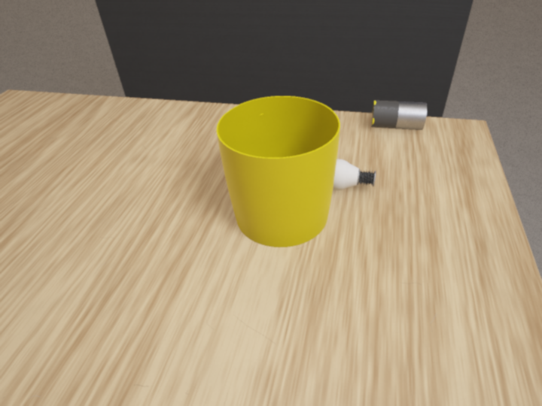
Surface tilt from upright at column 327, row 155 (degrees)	1
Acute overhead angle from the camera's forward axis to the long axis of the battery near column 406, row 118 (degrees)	76
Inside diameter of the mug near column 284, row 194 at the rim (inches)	4
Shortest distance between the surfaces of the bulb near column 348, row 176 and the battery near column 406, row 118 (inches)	4
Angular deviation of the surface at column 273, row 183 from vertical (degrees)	2
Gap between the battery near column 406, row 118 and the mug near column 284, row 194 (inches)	5
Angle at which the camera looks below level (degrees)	41
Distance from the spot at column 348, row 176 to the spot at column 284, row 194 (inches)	4
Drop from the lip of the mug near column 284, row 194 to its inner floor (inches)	4
